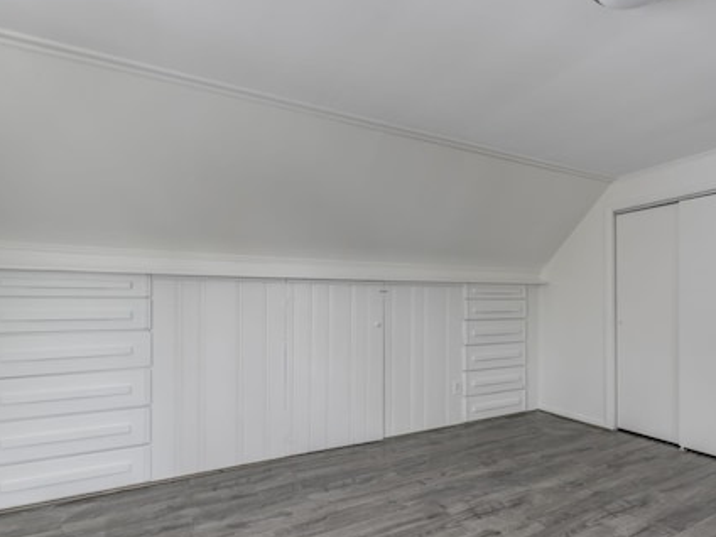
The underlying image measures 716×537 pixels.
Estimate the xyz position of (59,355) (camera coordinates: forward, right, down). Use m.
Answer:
(2.96, -1.80, 0.56)

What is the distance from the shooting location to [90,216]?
2966 mm

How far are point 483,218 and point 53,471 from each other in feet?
11.6

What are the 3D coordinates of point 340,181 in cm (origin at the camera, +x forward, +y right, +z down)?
(316, -9, -60)

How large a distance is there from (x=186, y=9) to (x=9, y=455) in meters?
2.68

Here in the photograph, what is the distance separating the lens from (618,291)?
146 inches

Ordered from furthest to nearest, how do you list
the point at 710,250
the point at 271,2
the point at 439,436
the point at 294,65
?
1. the point at 439,436
2. the point at 710,250
3. the point at 294,65
4. the point at 271,2

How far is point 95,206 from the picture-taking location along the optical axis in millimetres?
2926

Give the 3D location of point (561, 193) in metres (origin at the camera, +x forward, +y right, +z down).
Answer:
(3.77, 1.89, -0.69)

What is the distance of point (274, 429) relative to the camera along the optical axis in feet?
11.2

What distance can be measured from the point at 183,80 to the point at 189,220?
0.99 metres

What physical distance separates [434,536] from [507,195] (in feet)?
8.84

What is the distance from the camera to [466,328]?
4171 mm

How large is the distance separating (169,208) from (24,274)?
90 cm

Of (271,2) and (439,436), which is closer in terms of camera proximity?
(271,2)

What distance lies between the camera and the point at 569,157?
10.9ft

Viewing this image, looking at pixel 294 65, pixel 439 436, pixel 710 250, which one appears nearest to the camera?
pixel 294 65

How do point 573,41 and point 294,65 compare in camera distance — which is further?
point 294,65

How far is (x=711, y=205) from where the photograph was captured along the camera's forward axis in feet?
9.89

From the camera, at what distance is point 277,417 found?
3.43 meters

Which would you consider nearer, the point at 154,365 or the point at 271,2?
the point at 271,2

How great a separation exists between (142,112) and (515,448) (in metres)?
3.41

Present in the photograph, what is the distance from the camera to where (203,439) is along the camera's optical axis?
321 centimetres
